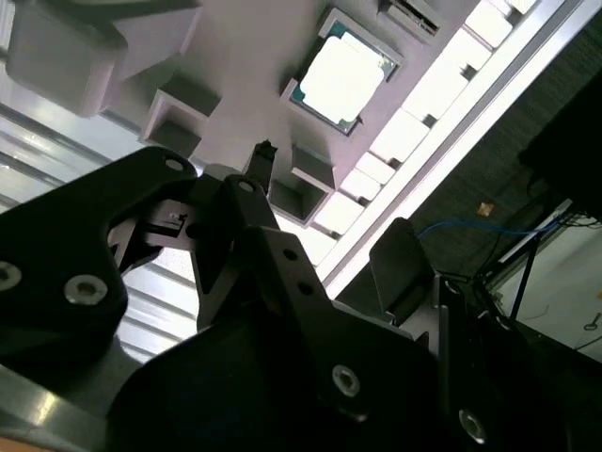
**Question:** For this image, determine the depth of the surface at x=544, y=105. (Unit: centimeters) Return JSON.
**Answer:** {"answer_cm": 104.6}

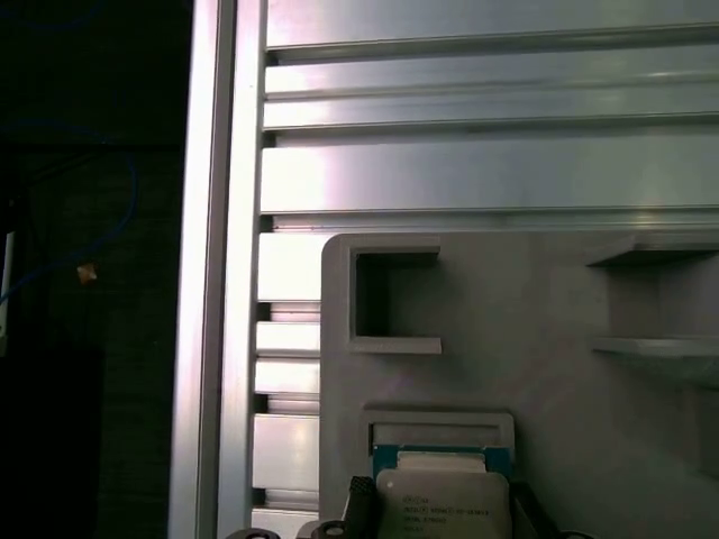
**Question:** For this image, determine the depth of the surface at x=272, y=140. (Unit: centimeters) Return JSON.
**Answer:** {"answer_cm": 20.3}

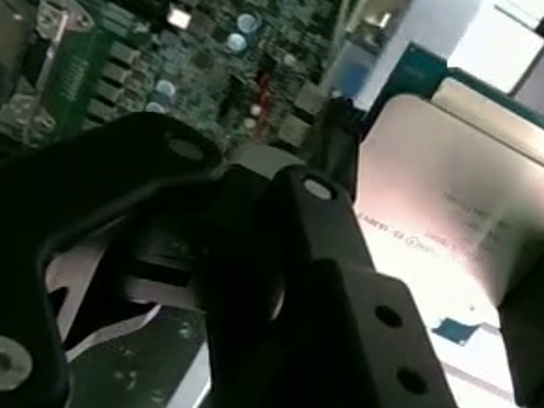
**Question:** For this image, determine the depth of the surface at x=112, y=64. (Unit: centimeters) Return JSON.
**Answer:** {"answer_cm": 34.4}

